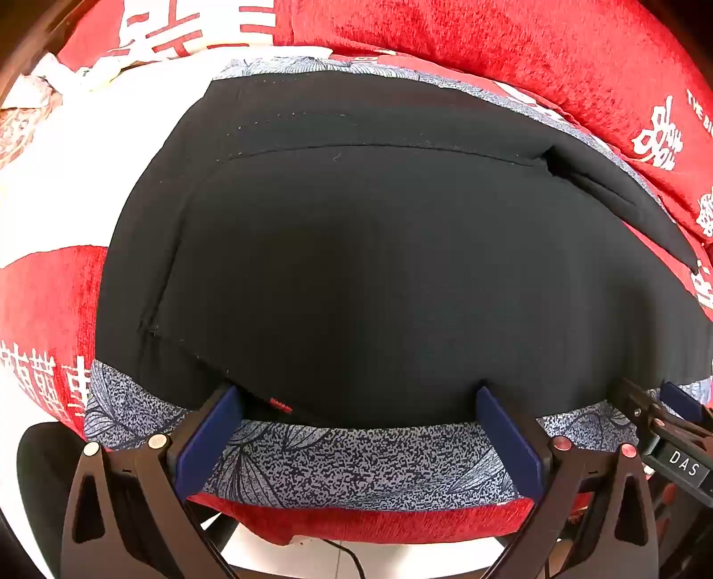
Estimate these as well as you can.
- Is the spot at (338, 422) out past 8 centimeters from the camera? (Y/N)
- Y
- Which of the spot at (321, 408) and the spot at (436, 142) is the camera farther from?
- The spot at (436, 142)
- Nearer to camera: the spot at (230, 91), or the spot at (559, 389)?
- The spot at (559, 389)
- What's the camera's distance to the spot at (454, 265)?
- Approximately 11.8 centimeters
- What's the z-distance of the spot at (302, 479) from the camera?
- Approximately 9.4 centimeters
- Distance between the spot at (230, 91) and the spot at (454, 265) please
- Approximately 21.1 centimeters
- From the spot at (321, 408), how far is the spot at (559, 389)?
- Approximately 11.6 centimeters
